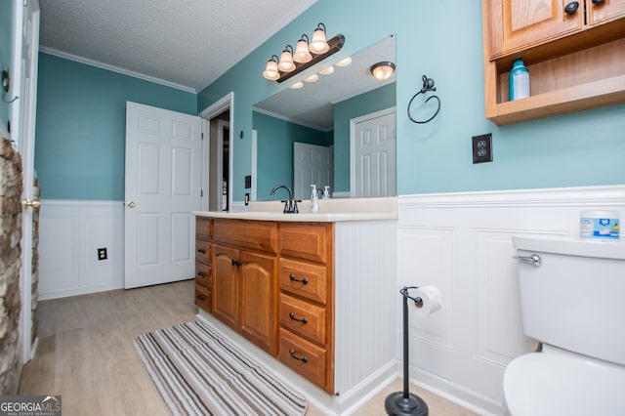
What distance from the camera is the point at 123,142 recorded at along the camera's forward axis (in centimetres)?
311

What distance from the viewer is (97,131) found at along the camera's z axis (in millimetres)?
2953

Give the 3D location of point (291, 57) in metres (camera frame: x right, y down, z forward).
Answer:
(-0.16, -1.13, 2.10)

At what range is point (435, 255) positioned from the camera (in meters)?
1.35

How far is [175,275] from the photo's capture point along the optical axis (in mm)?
3293

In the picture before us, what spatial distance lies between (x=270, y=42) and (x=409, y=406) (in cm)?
266

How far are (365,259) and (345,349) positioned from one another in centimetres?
39

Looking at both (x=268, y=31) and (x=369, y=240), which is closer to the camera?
(x=369, y=240)

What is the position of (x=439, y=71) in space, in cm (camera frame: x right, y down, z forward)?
(60, -65, 133)

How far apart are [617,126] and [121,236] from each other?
12.6 ft

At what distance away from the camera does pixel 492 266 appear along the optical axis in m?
1.18

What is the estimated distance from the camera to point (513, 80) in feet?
3.53

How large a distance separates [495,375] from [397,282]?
53 centimetres

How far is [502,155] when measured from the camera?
1.15 metres

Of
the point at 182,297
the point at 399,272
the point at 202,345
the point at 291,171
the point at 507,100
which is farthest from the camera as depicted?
the point at 182,297

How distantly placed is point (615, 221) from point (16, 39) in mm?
2410

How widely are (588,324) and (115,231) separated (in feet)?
12.1

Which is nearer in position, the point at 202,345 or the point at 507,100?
the point at 507,100

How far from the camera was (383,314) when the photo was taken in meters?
1.38

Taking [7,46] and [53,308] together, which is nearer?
[7,46]

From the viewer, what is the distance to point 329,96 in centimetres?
188

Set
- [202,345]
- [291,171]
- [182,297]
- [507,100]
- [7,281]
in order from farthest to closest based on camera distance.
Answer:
[182,297]
[291,171]
[202,345]
[507,100]
[7,281]

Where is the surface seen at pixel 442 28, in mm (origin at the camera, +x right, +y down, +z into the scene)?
(611, -840, 1317)
